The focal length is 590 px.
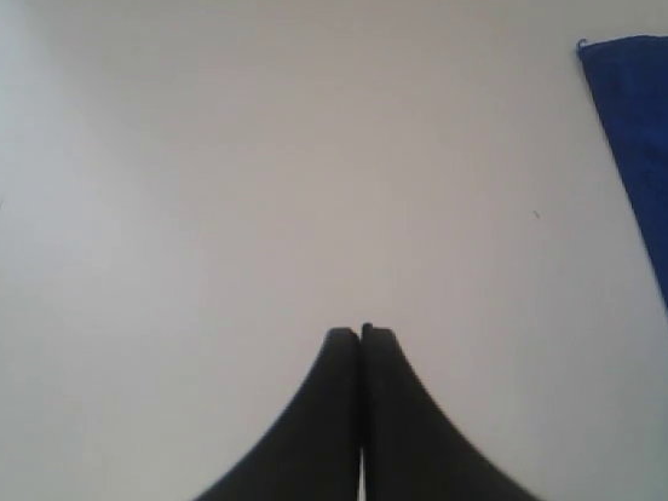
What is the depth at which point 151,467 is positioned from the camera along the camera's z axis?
12.79 inches

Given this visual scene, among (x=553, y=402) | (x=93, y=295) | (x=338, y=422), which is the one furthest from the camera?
(x=93, y=295)

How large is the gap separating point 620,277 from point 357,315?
0.159 m

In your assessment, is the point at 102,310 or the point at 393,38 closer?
the point at 102,310

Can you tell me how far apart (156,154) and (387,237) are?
0.622 feet

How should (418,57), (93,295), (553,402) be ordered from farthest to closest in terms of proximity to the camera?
(418,57) > (93,295) > (553,402)

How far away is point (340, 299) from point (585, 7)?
0.335 meters

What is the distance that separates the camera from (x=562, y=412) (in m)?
0.319

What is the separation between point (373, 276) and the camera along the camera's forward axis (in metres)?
0.373

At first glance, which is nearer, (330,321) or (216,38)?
(330,321)

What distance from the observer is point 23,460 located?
0.334 metres

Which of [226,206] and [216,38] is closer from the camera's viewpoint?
[226,206]

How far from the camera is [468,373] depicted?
13.16 inches

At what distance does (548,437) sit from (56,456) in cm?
26.0

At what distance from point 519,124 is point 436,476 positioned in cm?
39.8

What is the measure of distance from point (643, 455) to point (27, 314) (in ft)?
1.181

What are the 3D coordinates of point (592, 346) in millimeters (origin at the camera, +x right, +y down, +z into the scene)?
(145, 54, 336)

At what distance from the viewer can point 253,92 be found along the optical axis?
476mm

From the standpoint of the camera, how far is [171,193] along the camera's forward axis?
426 mm

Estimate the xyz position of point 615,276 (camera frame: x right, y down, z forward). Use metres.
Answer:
(0.169, 0.015, 0.357)

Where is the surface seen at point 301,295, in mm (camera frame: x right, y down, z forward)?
(-20, 28, 370)

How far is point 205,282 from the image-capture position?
0.383m

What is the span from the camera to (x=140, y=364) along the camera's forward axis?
35.7cm
